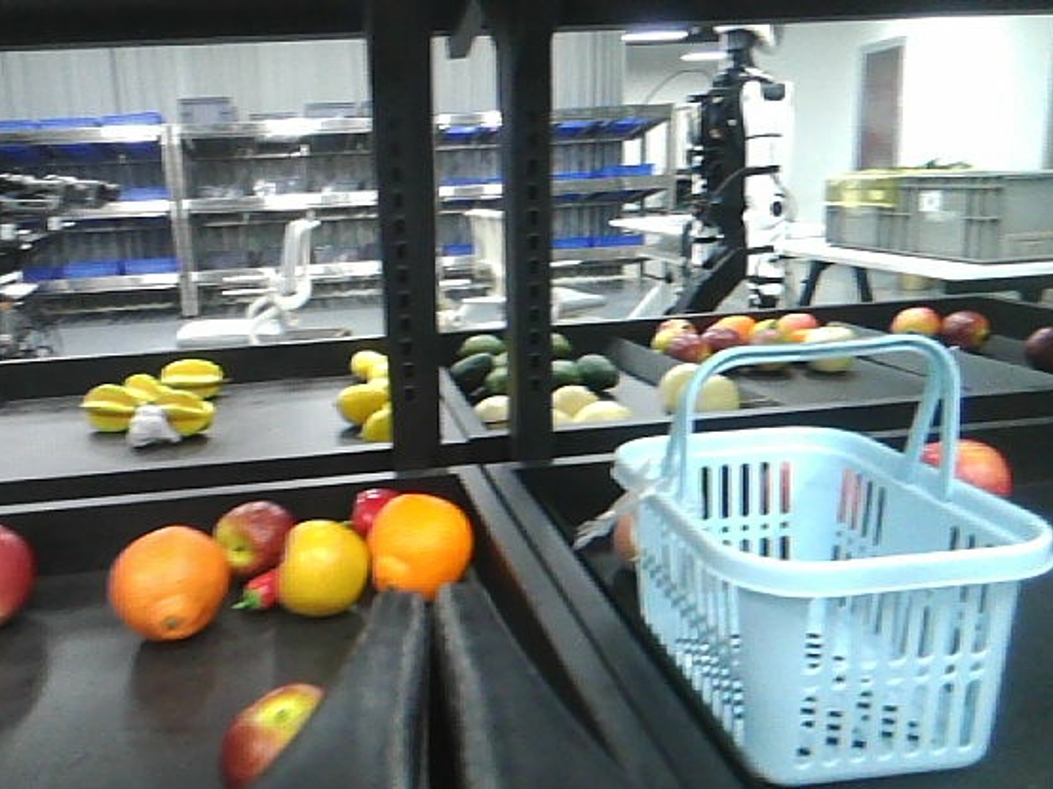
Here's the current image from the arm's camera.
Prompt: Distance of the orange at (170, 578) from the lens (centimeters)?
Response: 75.8

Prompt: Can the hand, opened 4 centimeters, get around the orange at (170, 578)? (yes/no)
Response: no

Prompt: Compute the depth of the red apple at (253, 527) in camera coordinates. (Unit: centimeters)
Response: 86.6

